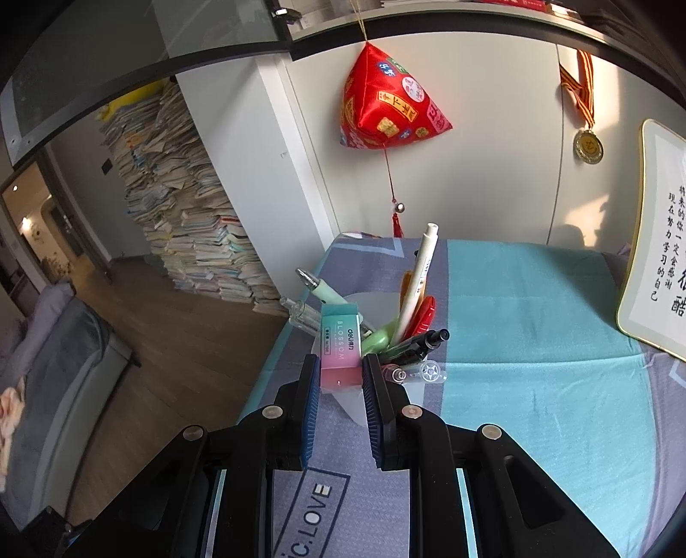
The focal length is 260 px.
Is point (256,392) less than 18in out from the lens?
yes
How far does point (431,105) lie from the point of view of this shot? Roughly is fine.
13in
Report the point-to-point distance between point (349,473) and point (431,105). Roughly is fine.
19in
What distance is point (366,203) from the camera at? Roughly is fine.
23in
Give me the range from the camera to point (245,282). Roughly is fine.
42in
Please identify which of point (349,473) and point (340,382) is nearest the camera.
point (340,382)
